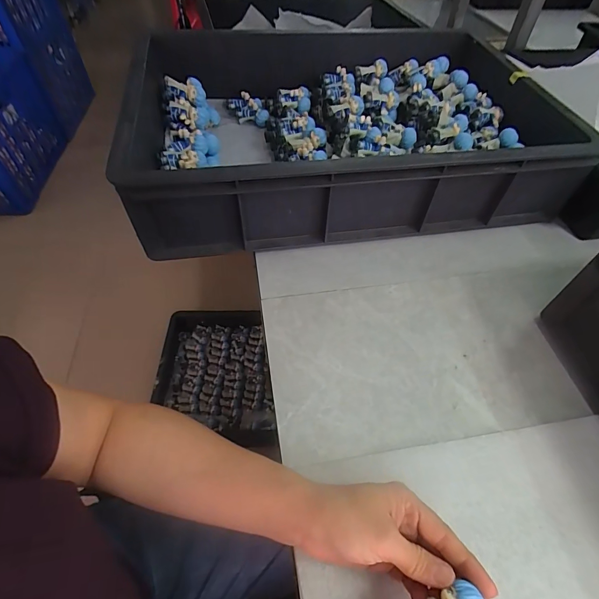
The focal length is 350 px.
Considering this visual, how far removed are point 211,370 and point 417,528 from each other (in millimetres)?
969

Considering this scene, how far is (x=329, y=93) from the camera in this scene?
23.95 inches

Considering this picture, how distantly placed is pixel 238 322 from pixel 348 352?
35.51 inches

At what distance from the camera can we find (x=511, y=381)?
1.196 ft

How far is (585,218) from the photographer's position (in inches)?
19.08

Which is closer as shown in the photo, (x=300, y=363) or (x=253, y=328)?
(x=300, y=363)

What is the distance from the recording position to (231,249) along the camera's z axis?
1.503 ft

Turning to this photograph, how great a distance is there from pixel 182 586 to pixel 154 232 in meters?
0.405

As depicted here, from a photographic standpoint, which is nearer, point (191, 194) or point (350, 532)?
point (350, 532)

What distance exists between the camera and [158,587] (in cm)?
38.9

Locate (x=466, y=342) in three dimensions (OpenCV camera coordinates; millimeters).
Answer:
(190, 49, 391)

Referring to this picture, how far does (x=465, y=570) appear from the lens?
0.222 m

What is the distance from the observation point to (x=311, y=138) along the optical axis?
1.730 ft

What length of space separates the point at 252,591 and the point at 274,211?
0.456 meters

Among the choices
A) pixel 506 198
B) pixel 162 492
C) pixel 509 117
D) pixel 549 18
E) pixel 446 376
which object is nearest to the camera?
pixel 162 492

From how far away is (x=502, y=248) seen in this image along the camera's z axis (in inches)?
19.28

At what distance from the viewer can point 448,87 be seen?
640 mm

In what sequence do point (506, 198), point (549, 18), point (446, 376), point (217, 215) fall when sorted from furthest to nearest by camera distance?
point (549, 18) > point (506, 198) > point (217, 215) > point (446, 376)

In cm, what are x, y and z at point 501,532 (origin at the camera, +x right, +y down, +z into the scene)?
(16.6, 19.1, 27.6)

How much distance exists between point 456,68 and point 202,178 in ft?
1.908

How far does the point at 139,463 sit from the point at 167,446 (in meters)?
0.024

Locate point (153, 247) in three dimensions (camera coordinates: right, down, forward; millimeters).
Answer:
(-175, -61, 432)

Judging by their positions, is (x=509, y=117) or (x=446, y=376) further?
(x=509, y=117)
